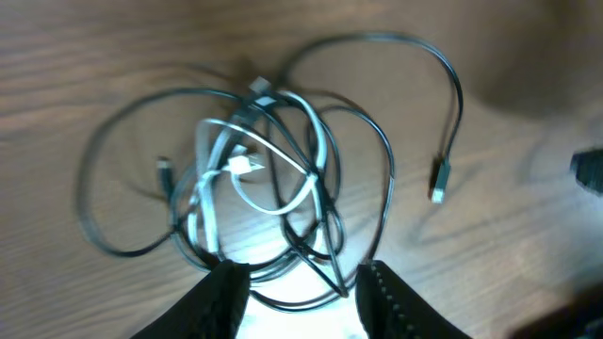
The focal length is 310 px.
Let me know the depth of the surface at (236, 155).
Maybe 277 millimetres.

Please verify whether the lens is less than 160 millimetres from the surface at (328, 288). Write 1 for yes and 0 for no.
0

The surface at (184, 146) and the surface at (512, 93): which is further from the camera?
The surface at (512, 93) sits farther back.

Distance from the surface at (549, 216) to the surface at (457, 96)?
Close to 173 millimetres.

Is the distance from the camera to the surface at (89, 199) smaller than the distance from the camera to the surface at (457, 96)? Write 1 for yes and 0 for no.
1

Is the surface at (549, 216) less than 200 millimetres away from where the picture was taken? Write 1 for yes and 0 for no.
0

